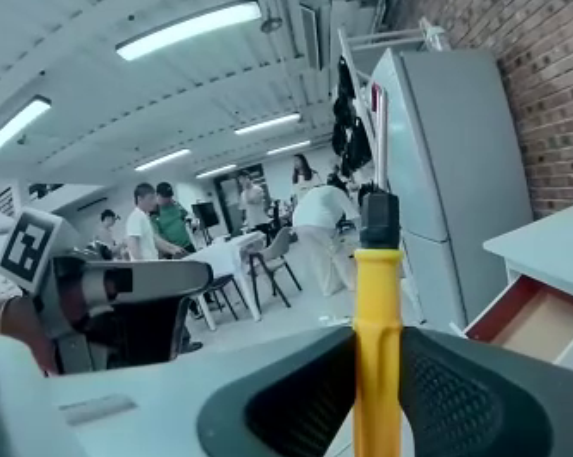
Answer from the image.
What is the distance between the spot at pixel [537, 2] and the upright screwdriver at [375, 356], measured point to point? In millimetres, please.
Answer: 1347
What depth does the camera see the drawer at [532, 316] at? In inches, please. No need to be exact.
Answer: 20
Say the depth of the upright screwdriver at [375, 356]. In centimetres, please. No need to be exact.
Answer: 9
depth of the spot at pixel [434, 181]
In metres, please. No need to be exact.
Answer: 0.91
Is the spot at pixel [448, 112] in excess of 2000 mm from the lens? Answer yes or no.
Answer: no
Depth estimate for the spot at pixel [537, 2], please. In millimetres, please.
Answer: 471
